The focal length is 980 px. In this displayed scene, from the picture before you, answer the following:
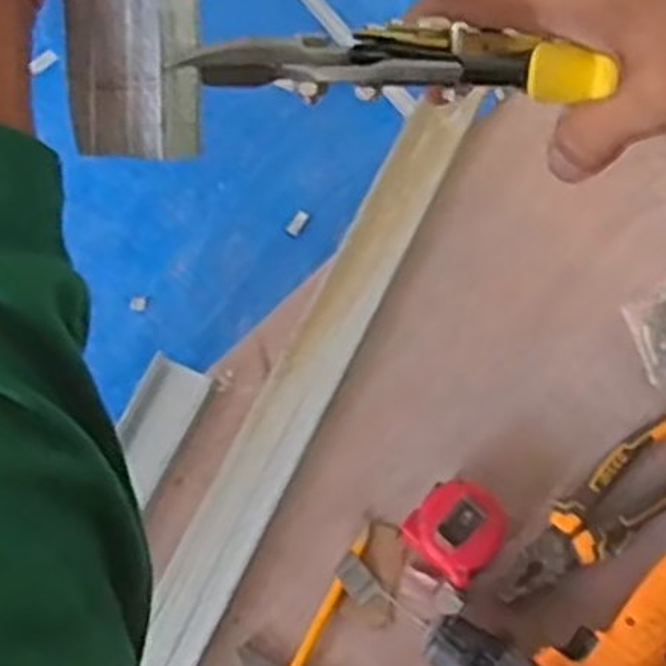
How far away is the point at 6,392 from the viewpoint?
0.281 meters

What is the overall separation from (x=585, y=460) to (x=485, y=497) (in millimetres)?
95

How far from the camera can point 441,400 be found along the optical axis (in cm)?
75.9

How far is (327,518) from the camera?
2.386 ft

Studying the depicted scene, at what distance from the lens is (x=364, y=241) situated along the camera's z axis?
0.786 meters

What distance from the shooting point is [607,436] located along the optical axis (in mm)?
735

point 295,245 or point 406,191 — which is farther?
point 295,245

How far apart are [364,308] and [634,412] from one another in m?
0.226

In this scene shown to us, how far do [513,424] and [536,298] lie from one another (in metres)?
0.110

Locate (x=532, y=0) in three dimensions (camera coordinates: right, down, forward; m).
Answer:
(0.074, -0.124, 0.362)

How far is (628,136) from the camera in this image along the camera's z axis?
1.156 feet

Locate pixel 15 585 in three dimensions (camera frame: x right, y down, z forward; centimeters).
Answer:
(-8.7, 6.9, 27.4)

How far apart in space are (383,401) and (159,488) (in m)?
0.182

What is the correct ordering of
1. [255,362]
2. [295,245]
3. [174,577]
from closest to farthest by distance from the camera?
[174,577]
[255,362]
[295,245]

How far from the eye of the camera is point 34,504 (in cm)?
28.6

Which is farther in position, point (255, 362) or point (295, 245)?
point (295, 245)

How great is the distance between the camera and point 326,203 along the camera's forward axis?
5.346 ft

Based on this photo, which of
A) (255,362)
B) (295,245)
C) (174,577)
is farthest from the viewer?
(295,245)

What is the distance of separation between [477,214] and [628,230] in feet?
0.410

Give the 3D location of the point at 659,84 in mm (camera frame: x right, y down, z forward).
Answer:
(114, -87, 337)

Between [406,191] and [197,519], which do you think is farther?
[406,191]

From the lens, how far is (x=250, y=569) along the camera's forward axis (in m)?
0.714

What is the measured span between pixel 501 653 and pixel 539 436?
16.9cm
